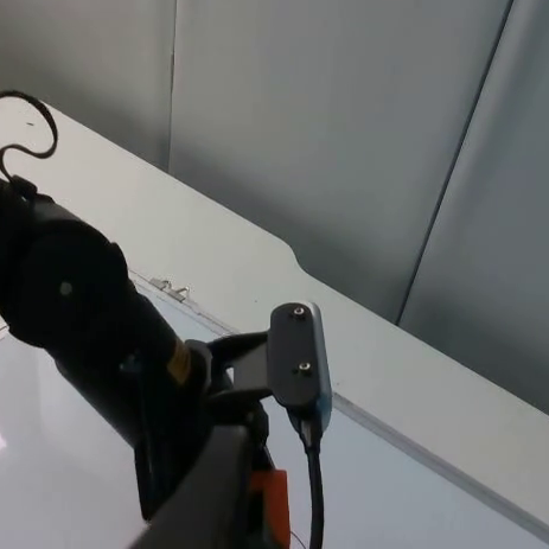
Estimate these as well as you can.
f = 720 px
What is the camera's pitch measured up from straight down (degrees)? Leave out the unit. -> 52
